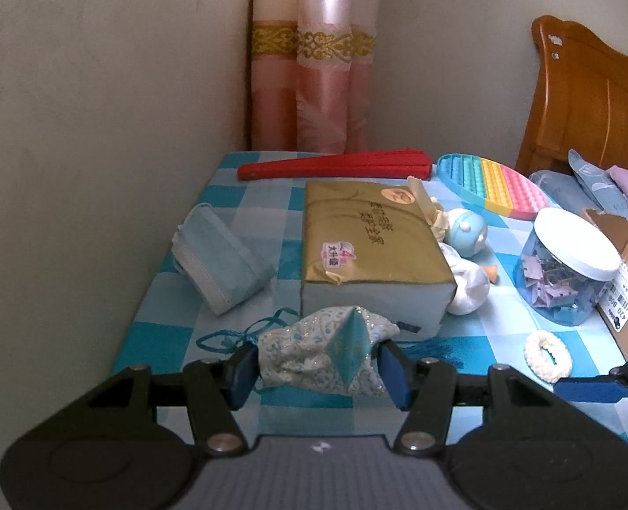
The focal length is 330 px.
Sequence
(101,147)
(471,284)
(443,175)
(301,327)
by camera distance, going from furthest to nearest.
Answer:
(443,175)
(471,284)
(101,147)
(301,327)

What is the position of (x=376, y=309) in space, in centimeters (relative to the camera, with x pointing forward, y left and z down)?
(20.0, -3.9, 3.3)

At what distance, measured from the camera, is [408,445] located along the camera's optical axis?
0.179ft

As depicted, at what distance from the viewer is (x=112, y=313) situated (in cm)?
20.0

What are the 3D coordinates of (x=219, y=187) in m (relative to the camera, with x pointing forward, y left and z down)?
(0.401, 0.120, -0.086)

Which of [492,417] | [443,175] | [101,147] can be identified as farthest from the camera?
[443,175]

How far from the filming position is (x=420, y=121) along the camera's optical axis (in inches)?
43.27

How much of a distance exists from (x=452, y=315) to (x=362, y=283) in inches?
4.21

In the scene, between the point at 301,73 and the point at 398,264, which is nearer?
the point at 398,264

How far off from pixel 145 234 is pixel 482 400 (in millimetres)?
263

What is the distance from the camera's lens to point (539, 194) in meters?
0.45

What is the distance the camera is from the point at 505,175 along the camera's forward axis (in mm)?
495

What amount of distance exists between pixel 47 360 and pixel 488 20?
54.51 inches

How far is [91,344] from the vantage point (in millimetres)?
171

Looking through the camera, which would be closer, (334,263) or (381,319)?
(381,319)

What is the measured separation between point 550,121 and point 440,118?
428mm

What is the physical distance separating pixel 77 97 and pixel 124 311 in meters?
0.16

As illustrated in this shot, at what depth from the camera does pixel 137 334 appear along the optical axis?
21.5 centimetres

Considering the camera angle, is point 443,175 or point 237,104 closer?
point 443,175

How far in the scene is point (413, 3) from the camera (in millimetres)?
836

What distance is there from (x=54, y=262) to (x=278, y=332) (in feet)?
0.42

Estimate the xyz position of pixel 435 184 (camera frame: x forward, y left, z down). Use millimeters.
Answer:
(451, -177, -104)

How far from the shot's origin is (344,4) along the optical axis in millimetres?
414
